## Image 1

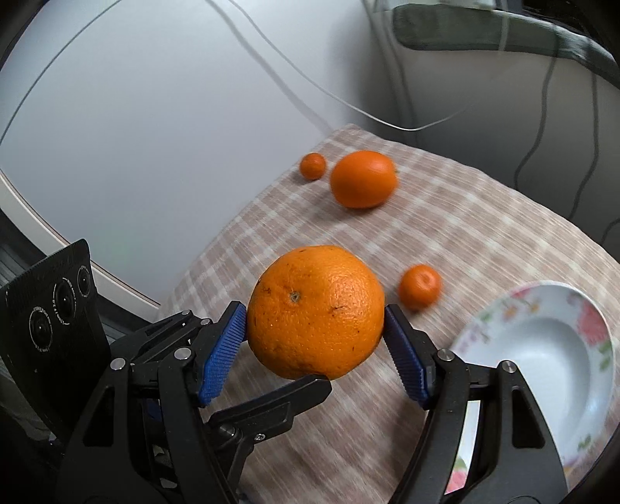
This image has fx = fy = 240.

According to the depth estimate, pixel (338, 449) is 5.3 in from the camera.
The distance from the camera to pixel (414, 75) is 13.1 in.
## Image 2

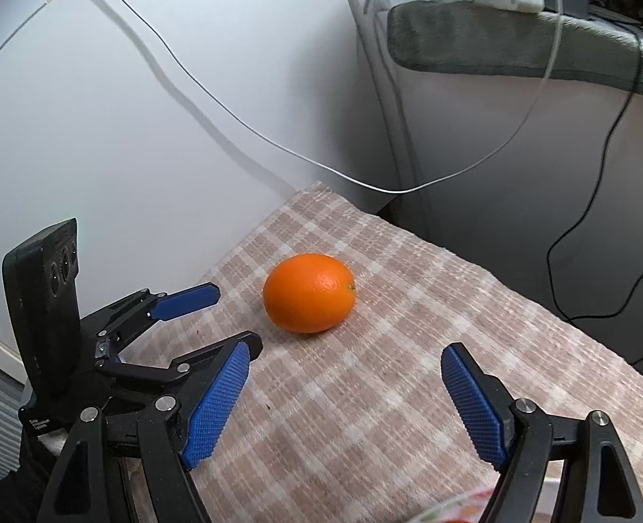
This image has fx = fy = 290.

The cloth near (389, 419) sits 7.0 in from the camera.
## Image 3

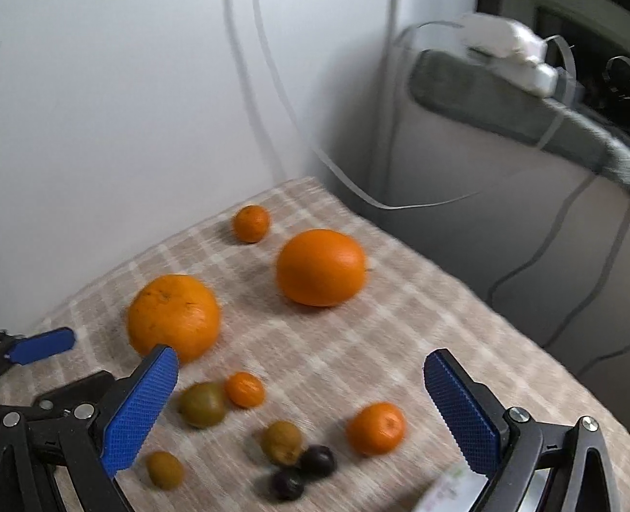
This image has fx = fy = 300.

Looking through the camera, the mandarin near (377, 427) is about 6.2 in away.
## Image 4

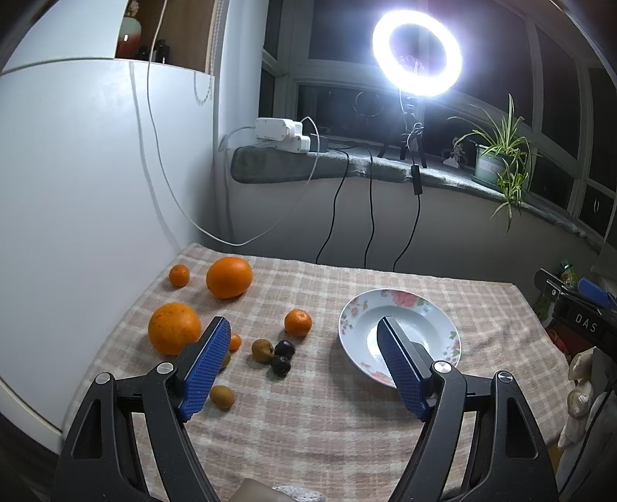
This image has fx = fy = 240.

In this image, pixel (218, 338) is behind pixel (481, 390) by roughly 1.7 in.
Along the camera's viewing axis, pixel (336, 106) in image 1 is 14.3 in out.
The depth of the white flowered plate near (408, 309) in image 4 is 13.4 in.
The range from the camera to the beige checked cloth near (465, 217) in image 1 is 8.2 in.
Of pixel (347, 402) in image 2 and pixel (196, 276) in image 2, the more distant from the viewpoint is pixel (196, 276) in image 2.
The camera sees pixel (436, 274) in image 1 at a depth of 6.7 in.
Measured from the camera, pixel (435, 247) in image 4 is 21.8 in away.
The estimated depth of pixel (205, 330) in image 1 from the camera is 3.4 in.
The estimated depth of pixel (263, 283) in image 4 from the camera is 15.9 in.
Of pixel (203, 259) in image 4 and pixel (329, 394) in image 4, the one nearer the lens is pixel (329, 394) in image 4.
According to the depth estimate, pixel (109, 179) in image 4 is 9.4 in from the camera.
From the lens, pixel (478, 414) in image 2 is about 2.8 in away.
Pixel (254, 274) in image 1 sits 10.8 in from the camera.
